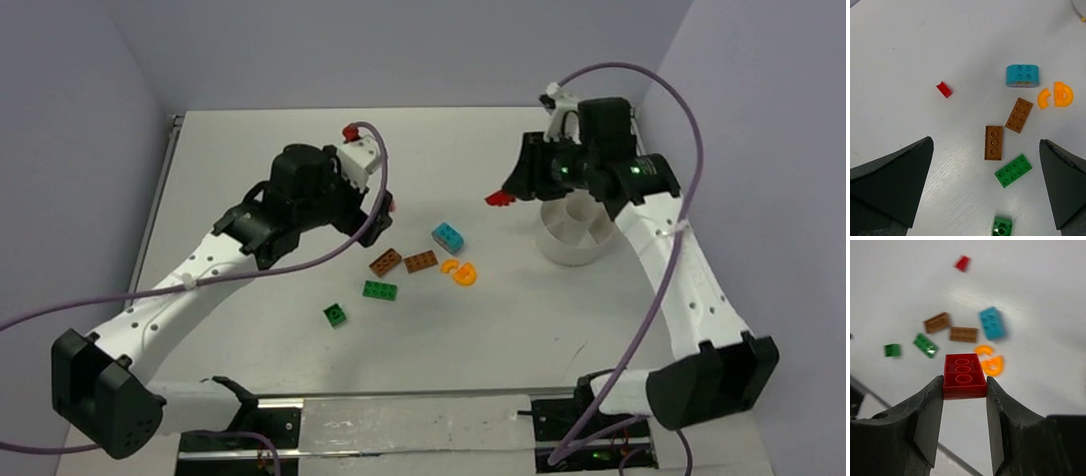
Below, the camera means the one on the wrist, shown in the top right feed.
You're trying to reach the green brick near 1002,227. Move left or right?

right

